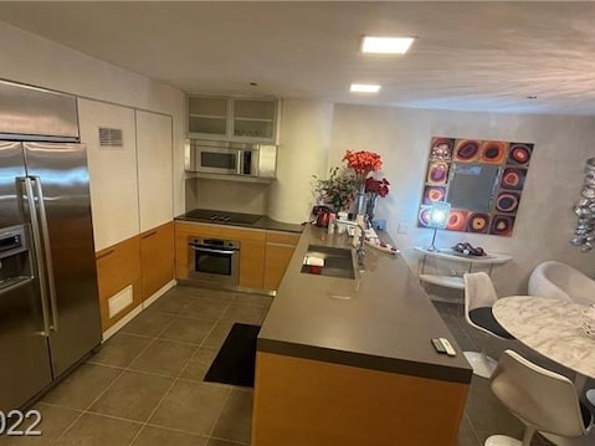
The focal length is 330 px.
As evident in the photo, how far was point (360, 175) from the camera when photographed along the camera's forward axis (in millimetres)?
3689

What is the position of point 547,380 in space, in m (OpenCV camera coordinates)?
(1.28, 0.81, 1.72)

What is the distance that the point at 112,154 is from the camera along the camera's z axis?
274cm

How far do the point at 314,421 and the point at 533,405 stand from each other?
1260mm

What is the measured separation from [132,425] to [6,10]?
7.88 feet

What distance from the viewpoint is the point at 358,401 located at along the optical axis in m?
1.41

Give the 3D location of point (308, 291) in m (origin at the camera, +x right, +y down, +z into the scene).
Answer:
(0.06, 0.40, 1.93)

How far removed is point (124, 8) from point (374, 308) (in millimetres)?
1839

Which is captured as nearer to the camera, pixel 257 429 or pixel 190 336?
pixel 257 429

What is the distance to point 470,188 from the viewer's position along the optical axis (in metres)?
3.96

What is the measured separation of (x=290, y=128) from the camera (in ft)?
12.8

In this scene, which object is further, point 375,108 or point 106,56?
point 375,108

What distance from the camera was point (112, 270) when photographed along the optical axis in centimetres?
288

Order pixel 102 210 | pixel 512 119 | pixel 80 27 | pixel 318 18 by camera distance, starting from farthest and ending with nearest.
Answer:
pixel 512 119 > pixel 102 210 > pixel 80 27 > pixel 318 18

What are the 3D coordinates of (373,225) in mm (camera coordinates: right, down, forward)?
(928, 31, 4092)

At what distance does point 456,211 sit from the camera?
13.2 ft

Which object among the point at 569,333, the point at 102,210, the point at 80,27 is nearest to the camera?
the point at 80,27

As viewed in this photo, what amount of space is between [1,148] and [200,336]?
6.98 feet

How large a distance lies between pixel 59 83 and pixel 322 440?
261cm

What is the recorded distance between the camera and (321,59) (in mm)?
2006

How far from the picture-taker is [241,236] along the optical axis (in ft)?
12.8

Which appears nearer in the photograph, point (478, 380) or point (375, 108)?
point (478, 380)

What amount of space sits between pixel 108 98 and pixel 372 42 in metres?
2.13
